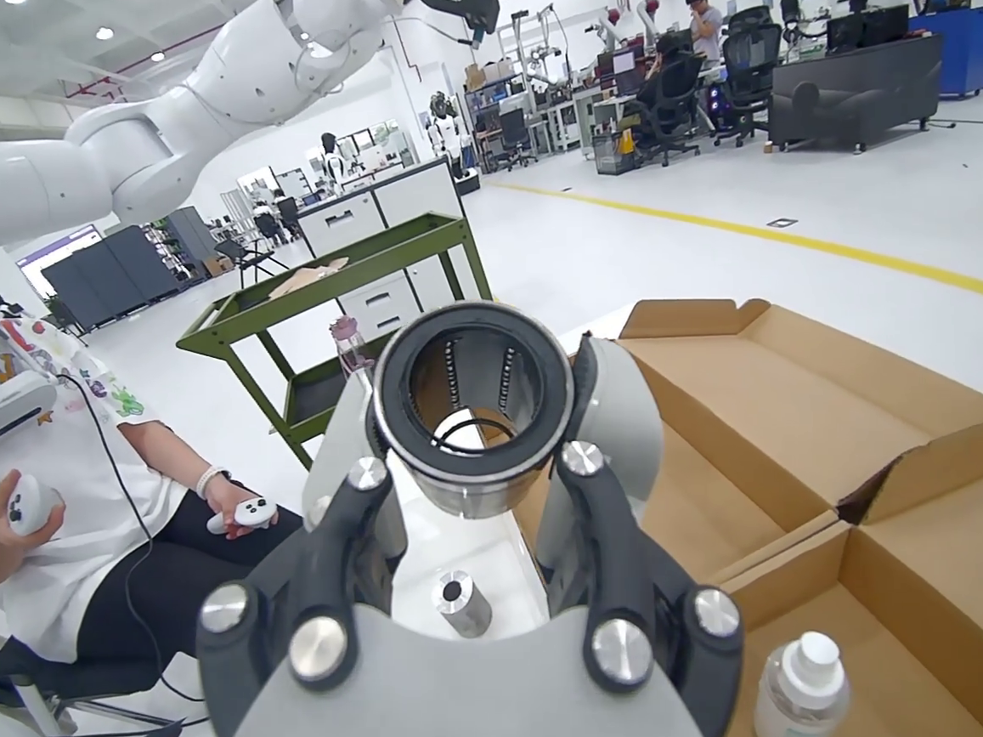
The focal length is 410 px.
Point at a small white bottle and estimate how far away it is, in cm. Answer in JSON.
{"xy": [802, 703], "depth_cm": 17.3}
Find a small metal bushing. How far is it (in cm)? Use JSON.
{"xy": [458, 600], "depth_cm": 33.8}
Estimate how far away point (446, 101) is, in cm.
524.3
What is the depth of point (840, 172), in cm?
233.5
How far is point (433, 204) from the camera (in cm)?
168.6
